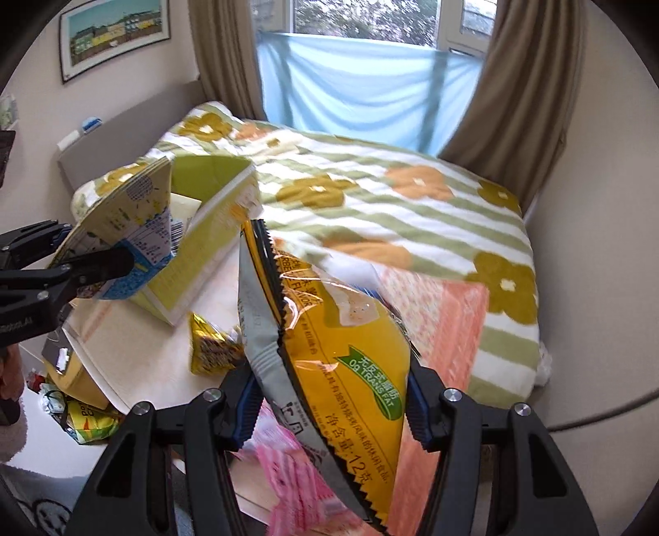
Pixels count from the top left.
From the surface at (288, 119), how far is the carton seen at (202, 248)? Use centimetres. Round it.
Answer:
152 cm
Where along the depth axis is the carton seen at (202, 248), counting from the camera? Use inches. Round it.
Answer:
14 in or so.
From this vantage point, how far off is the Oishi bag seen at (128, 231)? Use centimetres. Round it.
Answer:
About 12 cm.
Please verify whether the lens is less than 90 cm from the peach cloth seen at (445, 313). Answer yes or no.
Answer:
Yes
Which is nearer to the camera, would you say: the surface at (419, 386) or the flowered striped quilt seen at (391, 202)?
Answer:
Closer: the surface at (419, 386)
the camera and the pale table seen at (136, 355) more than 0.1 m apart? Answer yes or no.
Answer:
Yes
